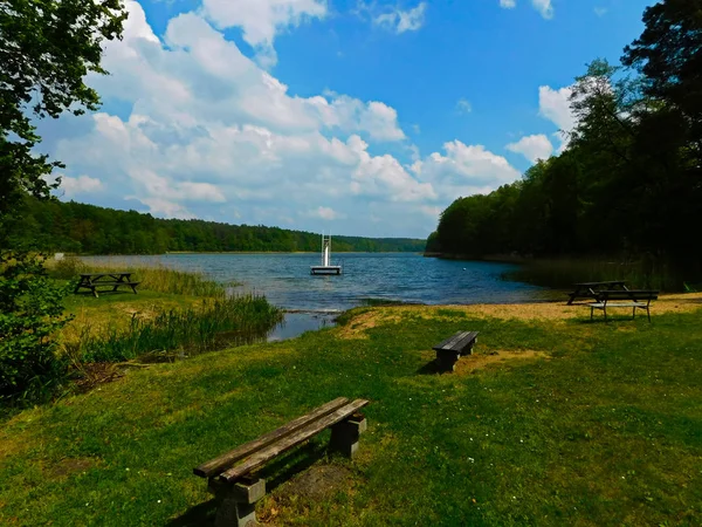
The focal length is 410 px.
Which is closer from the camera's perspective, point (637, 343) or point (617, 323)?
point (637, 343)

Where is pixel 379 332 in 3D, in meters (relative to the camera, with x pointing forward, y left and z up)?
(12.94, -0.90, -2.14)

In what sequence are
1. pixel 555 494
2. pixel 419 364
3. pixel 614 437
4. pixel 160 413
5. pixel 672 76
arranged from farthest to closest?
pixel 672 76 → pixel 419 364 → pixel 160 413 → pixel 614 437 → pixel 555 494

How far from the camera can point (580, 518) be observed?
13.0 ft

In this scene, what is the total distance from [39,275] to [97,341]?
17.0ft

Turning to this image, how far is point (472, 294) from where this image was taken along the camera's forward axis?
3070 centimetres

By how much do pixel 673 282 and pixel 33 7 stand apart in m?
30.9

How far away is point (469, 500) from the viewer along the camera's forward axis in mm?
4238

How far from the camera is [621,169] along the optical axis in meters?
34.4

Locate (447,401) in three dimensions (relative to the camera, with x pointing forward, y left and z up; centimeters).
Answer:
(689, -160, -229)

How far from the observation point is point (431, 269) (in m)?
69.9

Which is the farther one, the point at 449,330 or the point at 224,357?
the point at 449,330

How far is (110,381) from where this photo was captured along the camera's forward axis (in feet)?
29.7

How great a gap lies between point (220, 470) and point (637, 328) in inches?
500

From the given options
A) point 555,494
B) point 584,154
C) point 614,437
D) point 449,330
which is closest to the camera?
point 555,494

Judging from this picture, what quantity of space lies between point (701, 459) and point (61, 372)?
34.7ft

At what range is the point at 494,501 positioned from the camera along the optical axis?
421cm

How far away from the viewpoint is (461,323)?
13.7 meters

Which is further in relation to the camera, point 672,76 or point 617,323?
point 672,76

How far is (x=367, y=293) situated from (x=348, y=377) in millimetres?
25166

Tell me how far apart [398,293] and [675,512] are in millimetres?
29576

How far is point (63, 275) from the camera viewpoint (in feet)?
81.1

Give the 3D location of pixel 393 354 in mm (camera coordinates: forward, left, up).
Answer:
(10180, -1049, -2228)
